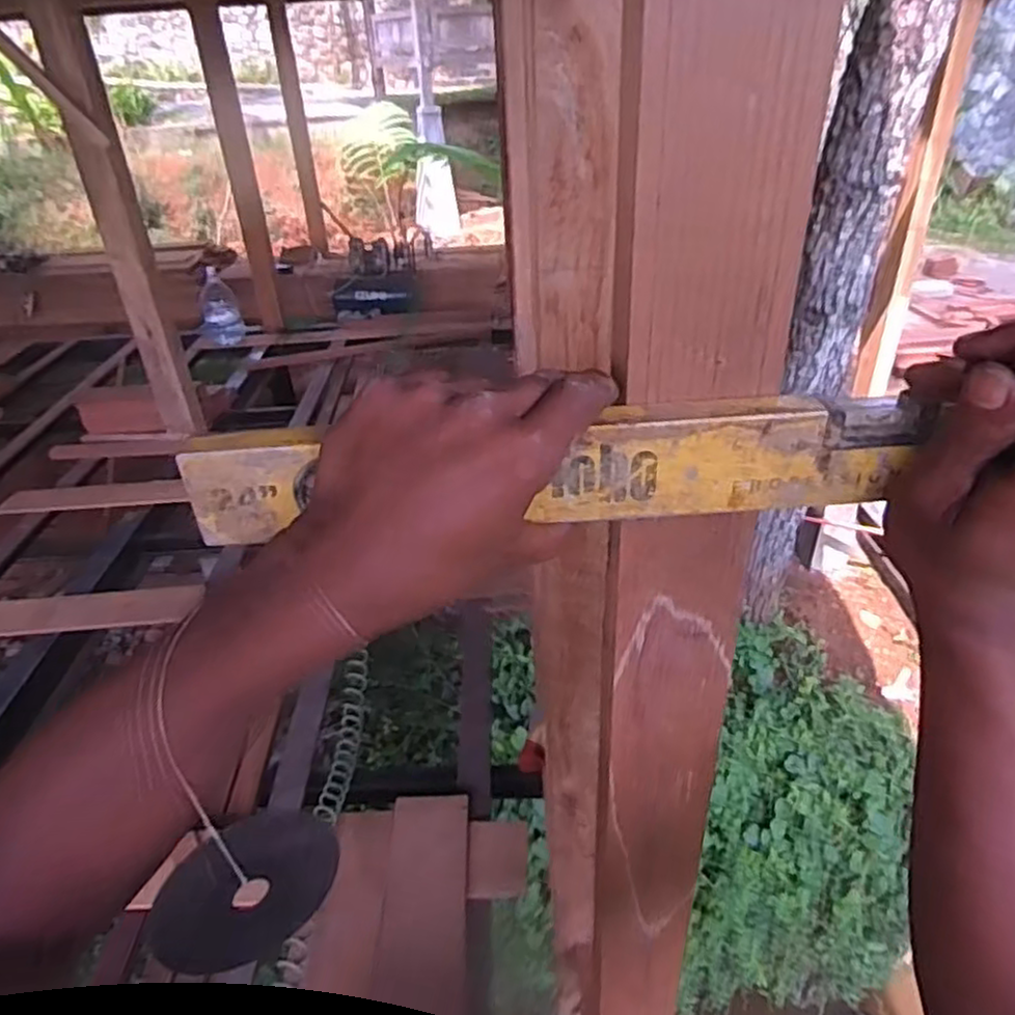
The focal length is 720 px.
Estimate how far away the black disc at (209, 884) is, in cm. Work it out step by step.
Endpoints: (318, 817), (169, 970)
True size ≈ 9.9 cm
Size in pixels = sqrt((318 - 169)^2 + (970 - 817)^2) = 214 px
Depth = focal length * true size / size in pixels = 720 * 9.9 / 214 = 33.3 cm
